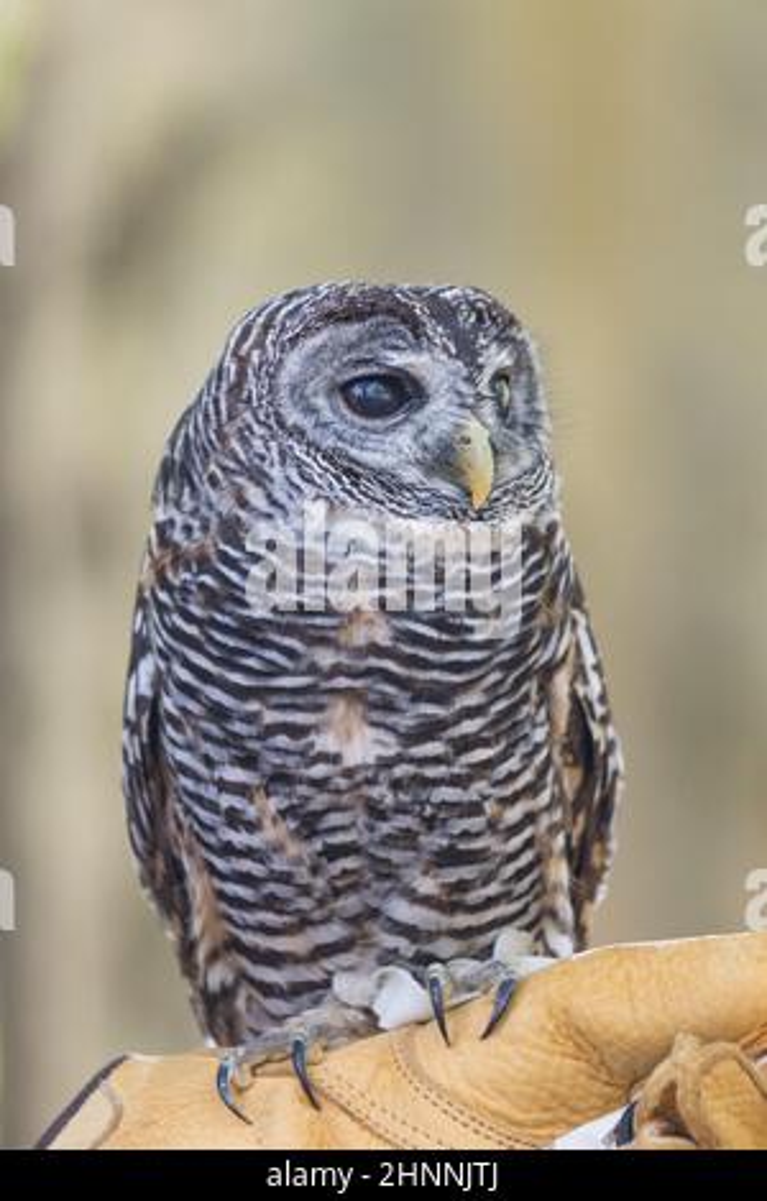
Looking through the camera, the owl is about 88.6 cm away.
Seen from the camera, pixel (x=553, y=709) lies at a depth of 91.2 cm.
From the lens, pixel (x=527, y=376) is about 87.0 cm away.
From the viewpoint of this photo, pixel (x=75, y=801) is 90.0 cm away.
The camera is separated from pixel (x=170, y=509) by 88.6 cm.
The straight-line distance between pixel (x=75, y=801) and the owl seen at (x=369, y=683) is 10.8 cm.
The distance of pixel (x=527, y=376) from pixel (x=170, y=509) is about 12.7 cm.
